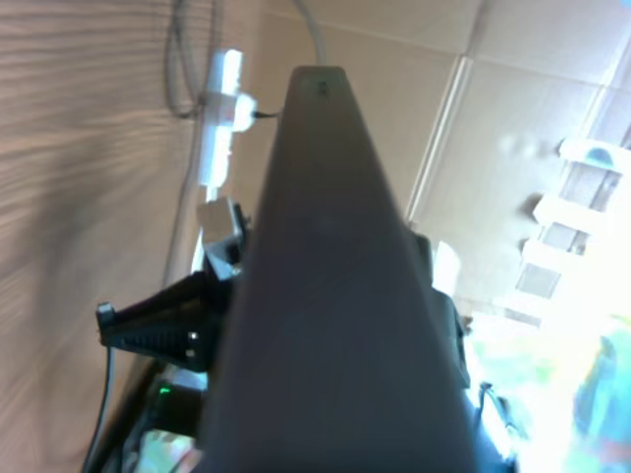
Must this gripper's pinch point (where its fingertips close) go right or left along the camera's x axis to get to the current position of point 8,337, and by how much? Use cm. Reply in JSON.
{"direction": "left", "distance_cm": 18.7}

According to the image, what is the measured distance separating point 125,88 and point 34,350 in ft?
0.709

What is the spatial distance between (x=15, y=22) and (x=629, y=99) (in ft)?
3.683

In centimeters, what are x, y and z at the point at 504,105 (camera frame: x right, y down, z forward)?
(40.7, -28.4, 95.4)

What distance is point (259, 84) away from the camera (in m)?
0.951

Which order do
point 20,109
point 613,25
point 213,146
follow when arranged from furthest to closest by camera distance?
point 613,25 > point 213,146 > point 20,109

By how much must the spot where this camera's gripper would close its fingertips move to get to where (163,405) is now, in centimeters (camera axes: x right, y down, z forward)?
(-19.1, 18.7, 44.9)

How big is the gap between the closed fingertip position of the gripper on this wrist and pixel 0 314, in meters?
0.235

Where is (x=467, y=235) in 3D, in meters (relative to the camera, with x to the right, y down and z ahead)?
(0.364, -0.002, 1.059)

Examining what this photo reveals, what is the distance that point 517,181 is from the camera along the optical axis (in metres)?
1.014

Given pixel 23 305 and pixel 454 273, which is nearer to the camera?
pixel 23 305

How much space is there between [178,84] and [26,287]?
289 mm

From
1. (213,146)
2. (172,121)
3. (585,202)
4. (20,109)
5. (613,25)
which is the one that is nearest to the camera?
(20,109)

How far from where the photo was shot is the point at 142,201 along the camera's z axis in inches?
17.25

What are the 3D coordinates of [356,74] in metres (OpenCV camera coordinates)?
(0.088, -0.351, 0.932)

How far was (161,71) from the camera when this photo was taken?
0.410 m

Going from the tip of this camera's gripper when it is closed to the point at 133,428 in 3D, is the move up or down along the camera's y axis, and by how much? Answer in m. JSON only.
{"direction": "down", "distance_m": 0.199}

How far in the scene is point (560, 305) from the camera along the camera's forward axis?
44.27 inches

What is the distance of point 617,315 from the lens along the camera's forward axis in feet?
3.708

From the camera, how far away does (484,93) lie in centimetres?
94.5

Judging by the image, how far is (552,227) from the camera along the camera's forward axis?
1053 millimetres

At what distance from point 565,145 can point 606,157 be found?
9.7 cm

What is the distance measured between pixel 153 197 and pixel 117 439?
0.960 ft

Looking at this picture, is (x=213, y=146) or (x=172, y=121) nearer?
(x=172, y=121)

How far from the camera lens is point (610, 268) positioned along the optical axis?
3.565 ft

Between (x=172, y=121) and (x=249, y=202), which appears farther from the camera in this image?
(x=249, y=202)

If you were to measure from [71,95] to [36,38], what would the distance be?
0.048 metres
